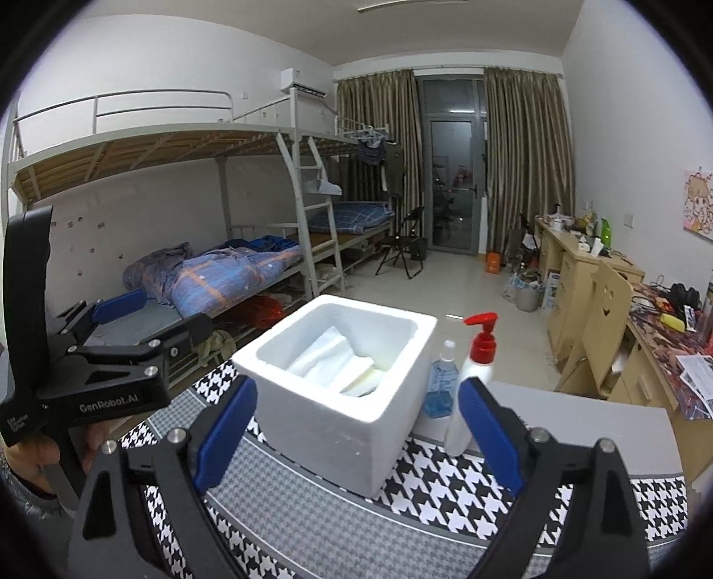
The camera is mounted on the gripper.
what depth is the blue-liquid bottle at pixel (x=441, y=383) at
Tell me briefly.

Looking through the camera, the blue-liquid bottle at pixel (x=441, y=383) is about 35 cm away.

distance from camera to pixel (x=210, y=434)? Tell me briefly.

From where the picture was taken, pixel (x=210, y=434) is about 7 cm away.

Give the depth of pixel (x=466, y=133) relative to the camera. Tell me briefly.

Measured from the camera, pixel (x=466, y=133) is 296 cm away.

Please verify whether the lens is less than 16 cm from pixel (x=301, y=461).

no

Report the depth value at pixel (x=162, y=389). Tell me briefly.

Pixel (x=162, y=389) sits 9 cm from the camera.

